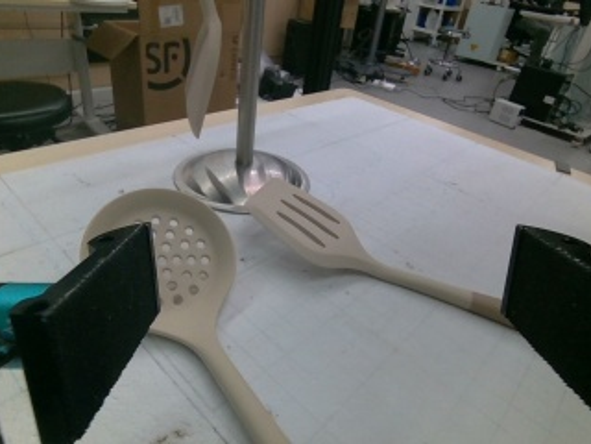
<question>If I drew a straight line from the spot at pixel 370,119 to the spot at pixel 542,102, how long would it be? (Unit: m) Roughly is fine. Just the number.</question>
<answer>2.78</answer>
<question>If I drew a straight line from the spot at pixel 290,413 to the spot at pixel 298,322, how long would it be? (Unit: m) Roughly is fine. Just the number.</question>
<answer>0.07</answer>
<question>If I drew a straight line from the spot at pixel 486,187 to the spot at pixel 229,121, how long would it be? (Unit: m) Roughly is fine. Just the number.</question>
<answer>0.37</answer>
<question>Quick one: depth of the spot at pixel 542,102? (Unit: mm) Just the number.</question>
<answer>2834</answer>
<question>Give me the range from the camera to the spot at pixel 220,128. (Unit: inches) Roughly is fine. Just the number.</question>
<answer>22</answer>
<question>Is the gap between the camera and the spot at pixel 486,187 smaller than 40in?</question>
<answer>Yes</answer>
